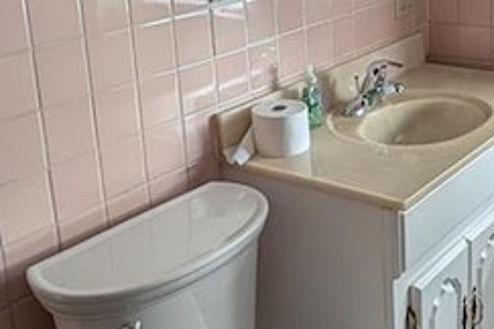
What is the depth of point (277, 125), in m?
1.646
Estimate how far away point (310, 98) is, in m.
1.873
